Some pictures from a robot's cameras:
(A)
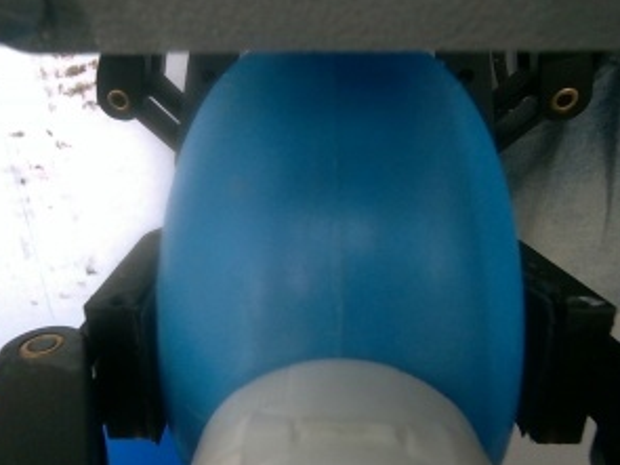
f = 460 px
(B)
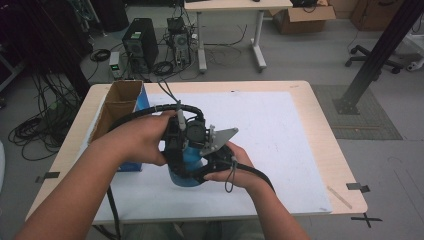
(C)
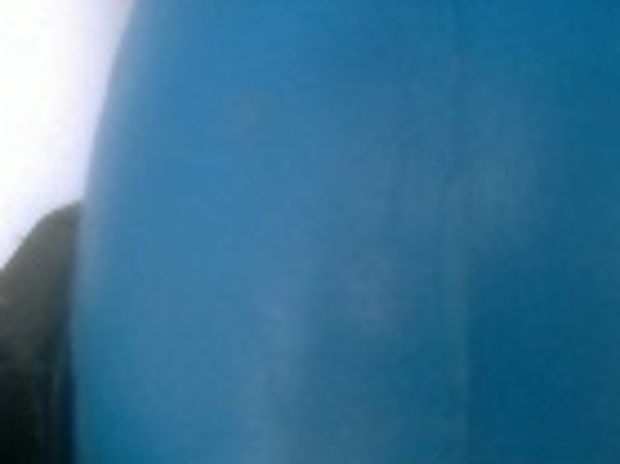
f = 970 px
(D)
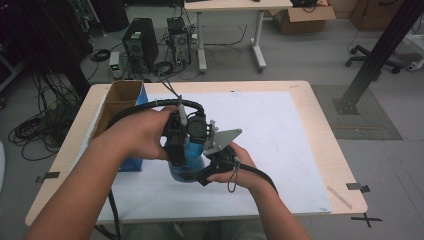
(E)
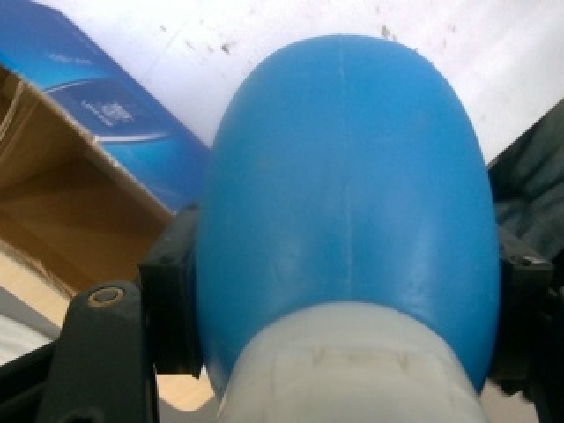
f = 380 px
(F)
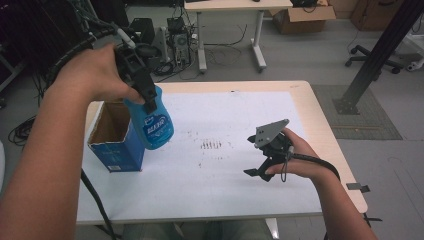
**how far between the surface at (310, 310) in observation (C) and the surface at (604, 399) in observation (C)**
2 centimetres

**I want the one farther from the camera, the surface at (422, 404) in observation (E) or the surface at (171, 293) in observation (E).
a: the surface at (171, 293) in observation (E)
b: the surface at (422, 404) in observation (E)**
a

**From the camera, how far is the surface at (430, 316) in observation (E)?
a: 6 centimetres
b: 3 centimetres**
a

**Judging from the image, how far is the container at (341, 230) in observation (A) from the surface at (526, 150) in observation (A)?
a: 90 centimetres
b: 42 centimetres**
b

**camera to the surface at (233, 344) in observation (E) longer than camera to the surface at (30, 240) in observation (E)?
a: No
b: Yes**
a

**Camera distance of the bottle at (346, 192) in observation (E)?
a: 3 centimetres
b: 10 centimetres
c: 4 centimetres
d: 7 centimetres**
d

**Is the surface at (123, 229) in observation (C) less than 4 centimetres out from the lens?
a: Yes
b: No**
b

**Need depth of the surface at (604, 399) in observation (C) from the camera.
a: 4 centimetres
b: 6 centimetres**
b

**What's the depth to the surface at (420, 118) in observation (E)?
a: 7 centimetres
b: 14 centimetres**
a

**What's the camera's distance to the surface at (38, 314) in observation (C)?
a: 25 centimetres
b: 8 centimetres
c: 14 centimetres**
b

